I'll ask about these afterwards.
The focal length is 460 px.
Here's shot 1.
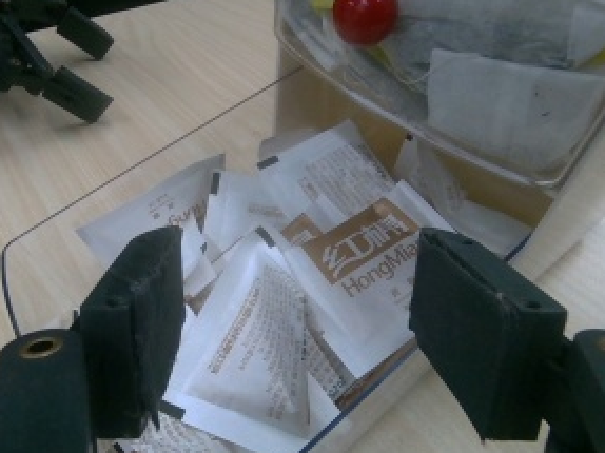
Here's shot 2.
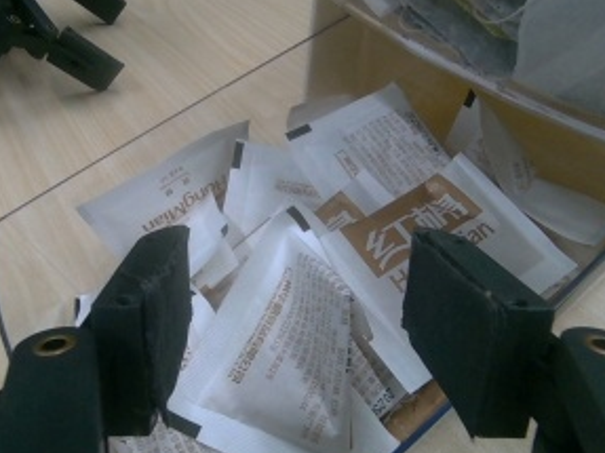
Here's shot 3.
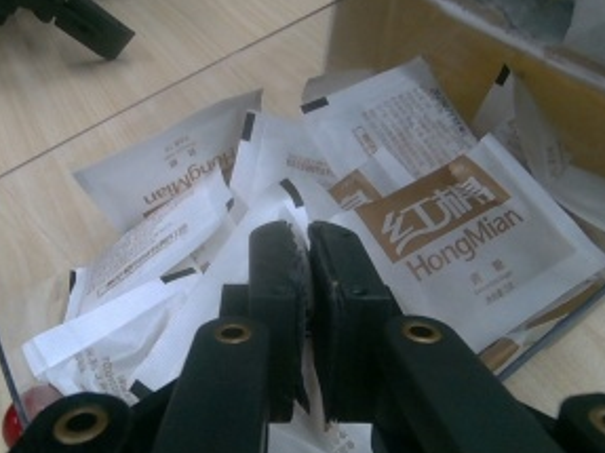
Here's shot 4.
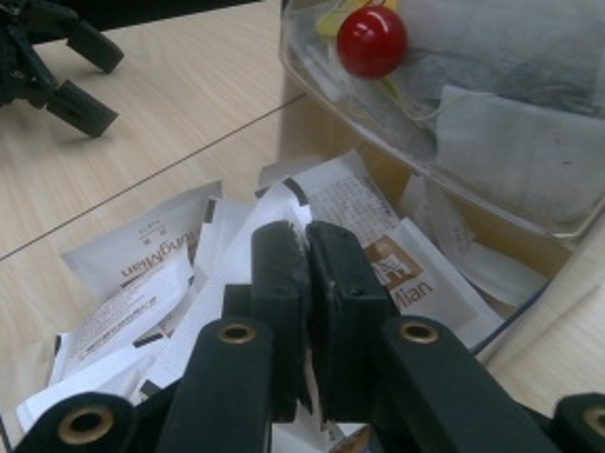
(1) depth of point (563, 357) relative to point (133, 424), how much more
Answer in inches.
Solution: The distance from the camera to point (563, 357) exceeds that to point (133, 424) by 6.6 inches.
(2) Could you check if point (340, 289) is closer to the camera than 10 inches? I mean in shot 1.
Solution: Yes.
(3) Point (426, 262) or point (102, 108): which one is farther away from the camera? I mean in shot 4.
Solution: Between point (426, 262) and point (102, 108), the greater distance from the camera belongs to point (102, 108).
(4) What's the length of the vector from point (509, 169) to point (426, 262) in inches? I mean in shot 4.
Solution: In the real scene, point (509, 169) and point (426, 262) are separated by 2.3 inches, point to point.
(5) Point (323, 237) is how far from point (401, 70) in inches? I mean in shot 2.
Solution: The Euclidean distance from point (401, 70) to point (323, 237) measures 3.2 inches.
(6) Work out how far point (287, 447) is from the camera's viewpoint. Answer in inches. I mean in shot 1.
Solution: The photo places point (287, 447) at a depth of 5.3 inches.
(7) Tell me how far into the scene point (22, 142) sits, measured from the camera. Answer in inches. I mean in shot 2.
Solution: Along the camera's viewing axis, point (22, 142) is 9.6 inches out.
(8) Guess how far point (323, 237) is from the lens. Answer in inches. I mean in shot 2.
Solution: The camera's distance to point (323, 237) comes out to 5.5 inches.
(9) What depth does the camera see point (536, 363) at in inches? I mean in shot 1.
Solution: Along the camera's viewing axis, point (536, 363) is 2.9 inches out.
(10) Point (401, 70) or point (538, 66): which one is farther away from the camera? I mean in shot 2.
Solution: Of point (401, 70) and point (538, 66), the one sitting further away is point (401, 70).
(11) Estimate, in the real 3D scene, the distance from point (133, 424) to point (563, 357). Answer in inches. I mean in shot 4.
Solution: distance from point (133, 424) to point (563, 357) is roughly 8.7 inches
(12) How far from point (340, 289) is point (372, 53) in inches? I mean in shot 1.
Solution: Point (372, 53) and point (340, 289) are 3.0 inches apart.
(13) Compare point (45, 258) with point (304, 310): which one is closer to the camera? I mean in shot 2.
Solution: For point (45, 258) versus point (304, 310), closer to the camera is point (304, 310).
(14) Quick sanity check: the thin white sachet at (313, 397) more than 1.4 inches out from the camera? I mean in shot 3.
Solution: Yes.
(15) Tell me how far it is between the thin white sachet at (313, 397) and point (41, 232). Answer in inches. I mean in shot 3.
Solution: Taking depth into account, the thin white sachet at (313, 397) and point (41, 232) are 5.9 inches apart.
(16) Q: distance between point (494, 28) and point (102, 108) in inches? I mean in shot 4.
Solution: Point (494, 28) and point (102, 108) are 10.0 inches apart.
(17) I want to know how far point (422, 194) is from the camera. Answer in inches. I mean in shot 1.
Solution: The scene depth at point (422, 194) is 7.5 inches.
